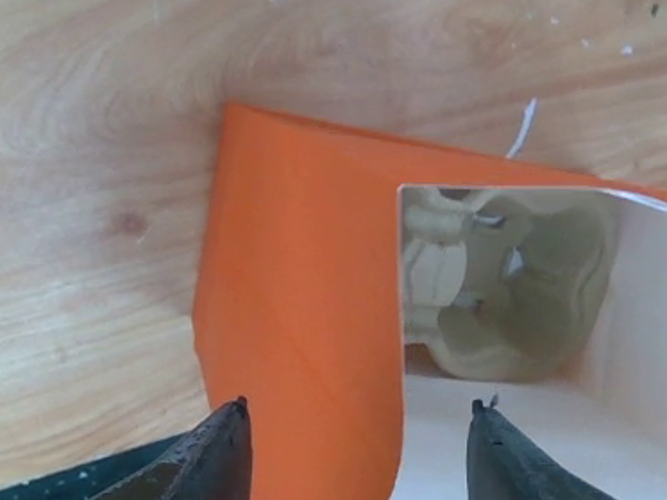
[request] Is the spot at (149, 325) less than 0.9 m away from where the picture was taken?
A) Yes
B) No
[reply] A)
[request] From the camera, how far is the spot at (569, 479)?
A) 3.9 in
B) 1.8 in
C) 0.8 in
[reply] A)
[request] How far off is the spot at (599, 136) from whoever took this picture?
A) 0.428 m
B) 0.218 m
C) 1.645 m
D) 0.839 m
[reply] A)
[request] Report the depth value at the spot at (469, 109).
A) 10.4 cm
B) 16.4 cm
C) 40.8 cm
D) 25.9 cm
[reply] C)
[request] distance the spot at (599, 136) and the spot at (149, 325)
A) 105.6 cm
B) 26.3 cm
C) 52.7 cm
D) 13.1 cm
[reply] B)
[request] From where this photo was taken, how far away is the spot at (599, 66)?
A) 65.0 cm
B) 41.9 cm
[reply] B)
